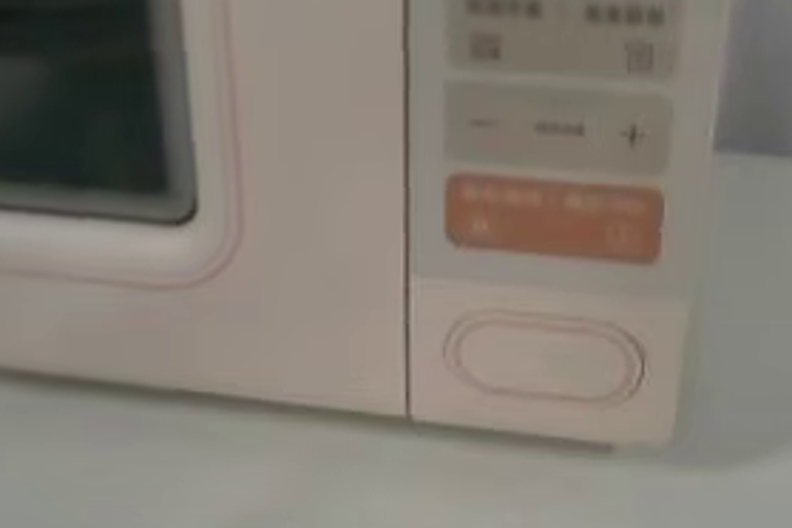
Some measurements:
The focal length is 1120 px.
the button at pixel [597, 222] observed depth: 30.2 cm
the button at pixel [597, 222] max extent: 5.7 cm
